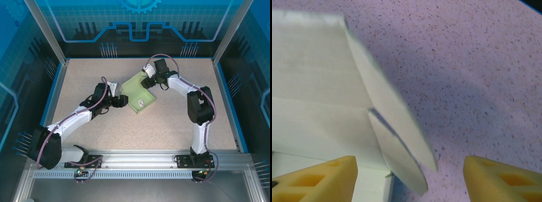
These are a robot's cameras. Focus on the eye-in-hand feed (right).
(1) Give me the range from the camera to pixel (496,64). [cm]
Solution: 22.5 cm
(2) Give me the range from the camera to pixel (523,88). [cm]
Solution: 21.4 cm
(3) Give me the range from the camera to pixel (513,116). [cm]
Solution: 20.2 cm
